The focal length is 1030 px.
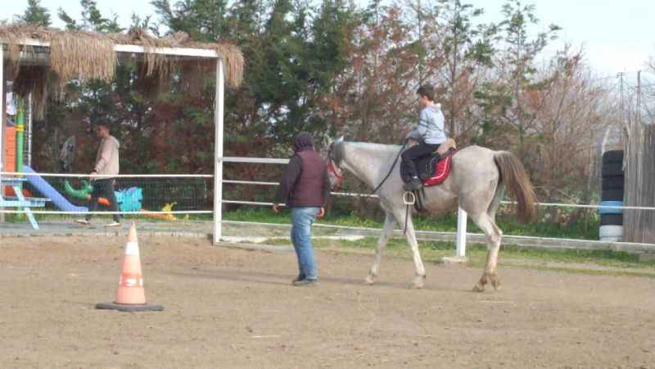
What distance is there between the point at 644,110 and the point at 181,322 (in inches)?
444

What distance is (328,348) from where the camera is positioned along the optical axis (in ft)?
24.9

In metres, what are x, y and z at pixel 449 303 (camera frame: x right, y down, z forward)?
(1.23, 1.20, 10.38)

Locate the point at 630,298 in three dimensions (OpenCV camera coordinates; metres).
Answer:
(3.37, 1.26, 11.45)

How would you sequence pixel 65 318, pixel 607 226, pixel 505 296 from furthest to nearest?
pixel 607 226
pixel 505 296
pixel 65 318

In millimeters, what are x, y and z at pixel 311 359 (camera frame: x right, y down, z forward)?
(-111, 1211, 7152)

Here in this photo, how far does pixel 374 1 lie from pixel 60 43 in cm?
905

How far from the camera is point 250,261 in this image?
14.4 meters

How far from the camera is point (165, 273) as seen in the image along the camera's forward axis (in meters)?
12.8

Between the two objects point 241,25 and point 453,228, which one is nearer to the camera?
point 453,228

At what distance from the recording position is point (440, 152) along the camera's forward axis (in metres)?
11.7

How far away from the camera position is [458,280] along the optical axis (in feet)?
42.3

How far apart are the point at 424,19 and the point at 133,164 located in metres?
7.96

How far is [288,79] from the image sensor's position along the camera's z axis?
877 inches

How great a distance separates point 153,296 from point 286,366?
3780 mm

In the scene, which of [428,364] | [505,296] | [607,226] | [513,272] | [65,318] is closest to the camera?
[428,364]

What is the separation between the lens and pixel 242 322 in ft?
28.7

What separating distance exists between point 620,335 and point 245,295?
155 inches

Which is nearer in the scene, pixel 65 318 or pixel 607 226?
pixel 65 318

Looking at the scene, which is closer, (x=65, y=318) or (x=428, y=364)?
(x=428, y=364)

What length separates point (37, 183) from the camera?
19562 millimetres

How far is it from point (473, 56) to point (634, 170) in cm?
534

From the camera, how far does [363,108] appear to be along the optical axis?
69.1ft
